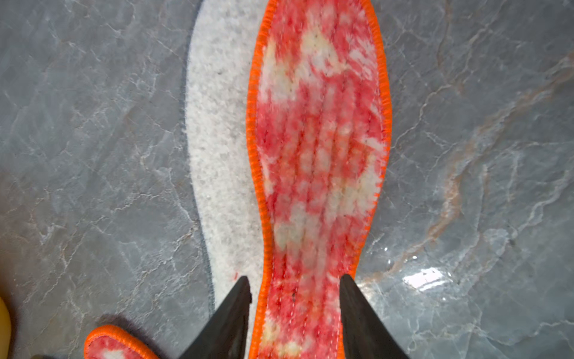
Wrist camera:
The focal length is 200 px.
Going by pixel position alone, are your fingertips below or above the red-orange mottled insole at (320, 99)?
In the 2D image, the fingertips are below the red-orange mottled insole at (320, 99).

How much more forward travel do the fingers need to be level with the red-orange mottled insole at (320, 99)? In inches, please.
2.0 in more.

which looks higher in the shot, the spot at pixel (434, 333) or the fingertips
In the shot, the fingertips appear higher than the spot at pixel (434, 333).

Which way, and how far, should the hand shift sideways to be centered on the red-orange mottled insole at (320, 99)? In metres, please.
That's 0.014 m right.

